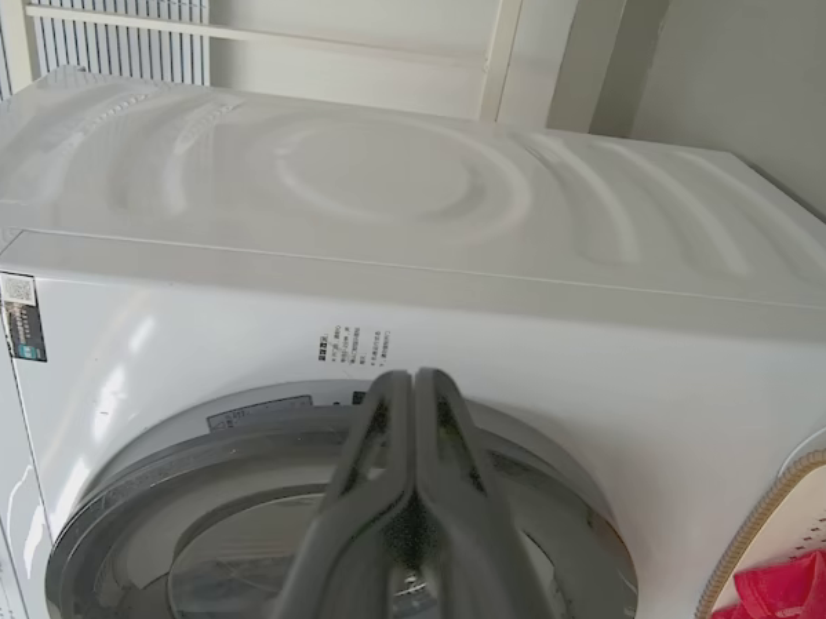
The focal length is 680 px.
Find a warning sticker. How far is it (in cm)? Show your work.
Pixel: (353, 345)
Edge pixels: (317, 342), (390, 349)
Apparent size = √((390 − 317)² + (349 − 342)²) = 73 px
True size ≈ 5.0 cm
Depth = focal length × true size ÷ apparent size = 680 × 5.0 ÷ 73 = 46.6 cm
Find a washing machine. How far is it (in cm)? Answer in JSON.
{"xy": [133, 283], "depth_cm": 43.9}
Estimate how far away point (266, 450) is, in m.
0.461
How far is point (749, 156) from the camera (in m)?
0.849
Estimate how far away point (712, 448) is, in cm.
52.4
